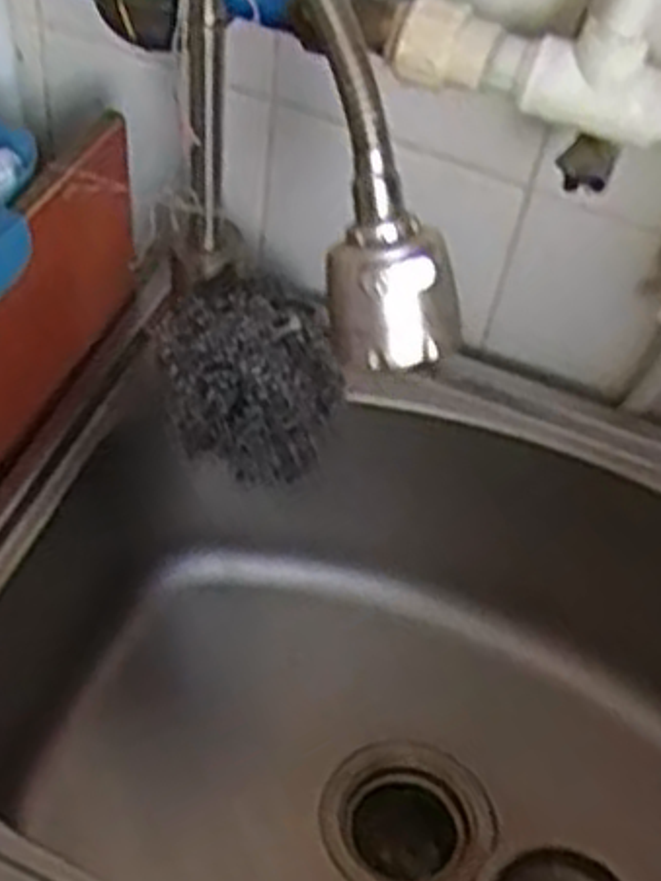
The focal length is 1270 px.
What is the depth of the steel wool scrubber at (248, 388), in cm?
68.9
